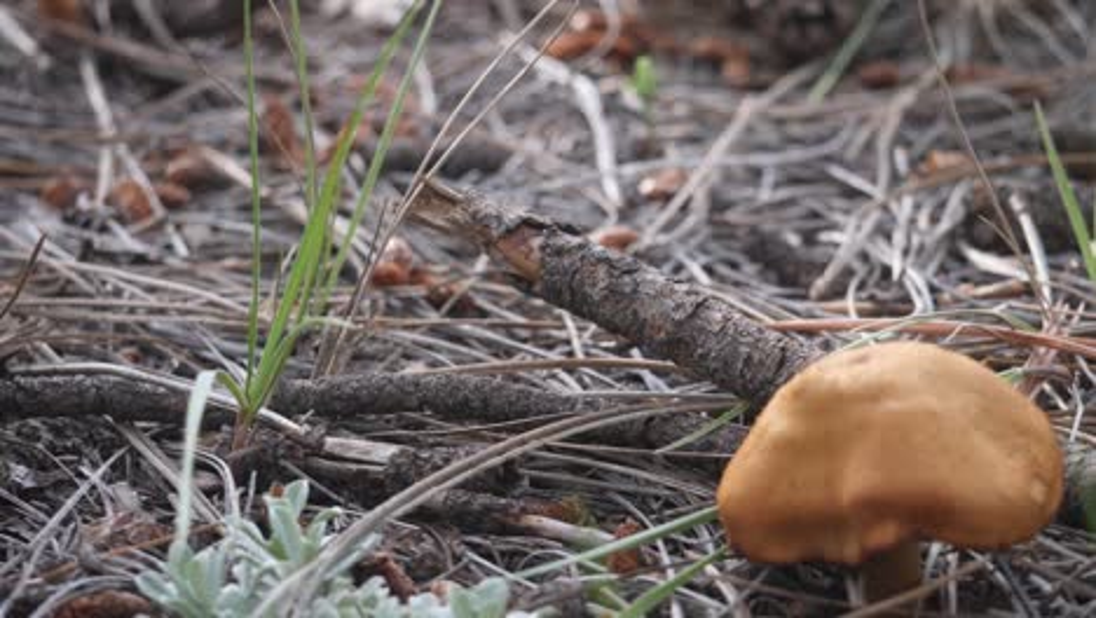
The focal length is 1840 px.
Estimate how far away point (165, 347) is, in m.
0.354
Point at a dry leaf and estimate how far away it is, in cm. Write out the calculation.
Position in the image: (279, 132)
Opposite edges: (268, 94), (291, 167)
Apparent size = sqrt((291 - 268)^2 + (167 - 94)^2) = 77 px
Actual size ≈ 2.0 cm
Depth = focal length * actual size / apparent size = 1840 * 2.0 / 77 = 47.8 cm
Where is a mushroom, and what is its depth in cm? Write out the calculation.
Position in the image: (891, 464)
Opposite edges: (720, 490), (1057, 443)
Apparent size = sqrt((1057 - 720)^2 + (490 - 443)^2) = 340 px
Actual size ≈ 4.6 cm
Depth = focal length * actual size / apparent size = 1840 * 4.6 / 340 = 24.9 cm
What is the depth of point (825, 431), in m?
0.251
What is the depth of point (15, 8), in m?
0.590
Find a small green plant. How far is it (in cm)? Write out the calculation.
Position in the image: (645, 90)
Opposite edges: (640, 57), (652, 141)
Apparent size = sqrt((652 - 640)^2 + (141 - 57)^2) = 85 px
Actual size ≈ 2.2 cm
Depth = focal length * actual size / apparent size = 1840 * 2.2 / 85 = 47.6 cm
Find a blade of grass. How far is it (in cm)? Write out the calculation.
Position in the image: (626, 541)
Opposite edges: (516, 577), (717, 513)
Apparent size = sqrt((717 - 516)^2 + (577 - 513)^2) = 211 px
Actual size ≈ 3.1 cm
Depth = focal length * actual size / apparent size = 1840 * 3.1 / 211 = 27.0 cm
